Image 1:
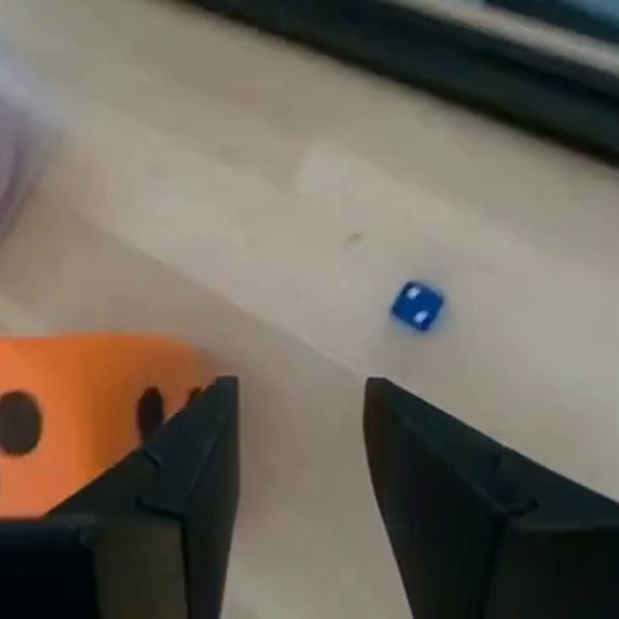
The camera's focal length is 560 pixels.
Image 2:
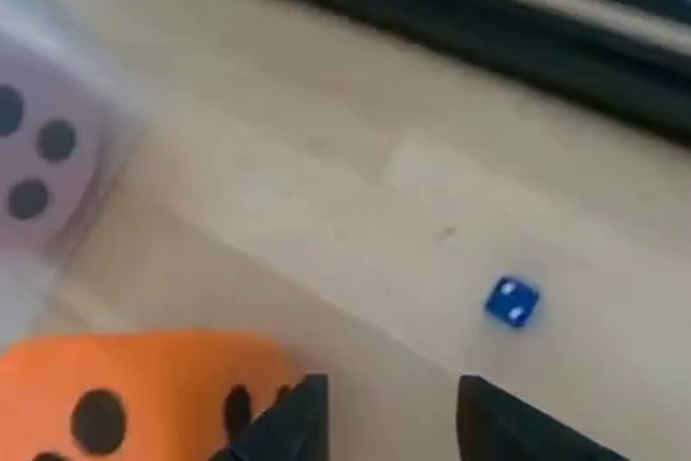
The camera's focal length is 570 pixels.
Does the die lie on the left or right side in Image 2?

right

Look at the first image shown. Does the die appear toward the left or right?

right

